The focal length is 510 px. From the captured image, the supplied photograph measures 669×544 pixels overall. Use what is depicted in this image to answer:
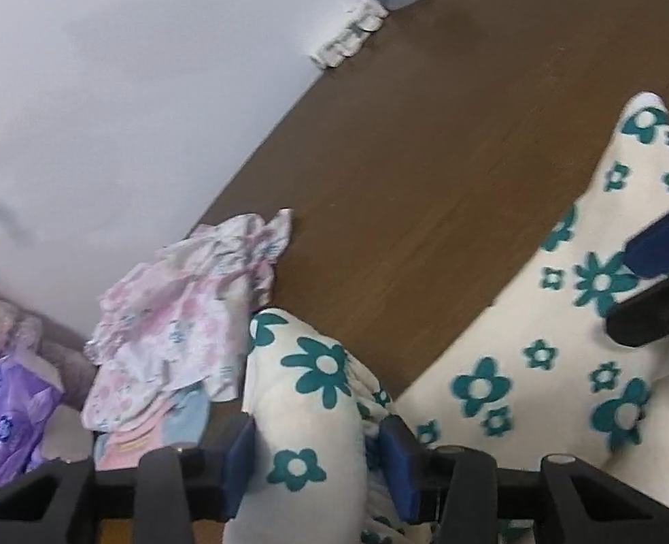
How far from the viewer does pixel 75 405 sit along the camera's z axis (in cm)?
53.7

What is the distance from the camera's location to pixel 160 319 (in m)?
0.374

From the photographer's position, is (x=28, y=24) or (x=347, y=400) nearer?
(x=347, y=400)

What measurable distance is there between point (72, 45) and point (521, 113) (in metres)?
0.491

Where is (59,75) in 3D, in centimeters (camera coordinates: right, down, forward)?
(-31.9, -23.7, 50.1)

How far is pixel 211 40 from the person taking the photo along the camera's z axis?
552 millimetres

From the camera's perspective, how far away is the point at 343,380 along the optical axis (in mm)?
156

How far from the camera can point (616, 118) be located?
25.1 cm

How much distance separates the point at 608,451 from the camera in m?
0.157

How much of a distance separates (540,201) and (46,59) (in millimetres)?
543

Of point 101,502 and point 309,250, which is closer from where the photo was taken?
point 101,502

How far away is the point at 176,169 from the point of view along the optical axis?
1.993 feet

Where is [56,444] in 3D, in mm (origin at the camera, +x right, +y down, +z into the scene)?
(-293, 177, 453)

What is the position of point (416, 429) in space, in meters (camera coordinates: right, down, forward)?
(0.039, 0.073, 0.227)

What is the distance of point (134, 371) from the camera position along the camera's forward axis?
391mm

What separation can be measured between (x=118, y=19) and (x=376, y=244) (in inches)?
16.63

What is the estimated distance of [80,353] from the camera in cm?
62.1

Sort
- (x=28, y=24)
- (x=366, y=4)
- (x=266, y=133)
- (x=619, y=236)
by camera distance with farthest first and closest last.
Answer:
(x=266, y=133) → (x=366, y=4) → (x=28, y=24) → (x=619, y=236)

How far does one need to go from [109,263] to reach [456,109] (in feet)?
1.577

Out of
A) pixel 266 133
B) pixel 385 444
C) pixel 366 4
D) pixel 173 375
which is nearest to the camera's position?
pixel 385 444

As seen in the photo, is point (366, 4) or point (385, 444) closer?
point (385, 444)

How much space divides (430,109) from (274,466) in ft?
1.096

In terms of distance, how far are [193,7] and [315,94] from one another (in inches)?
7.25
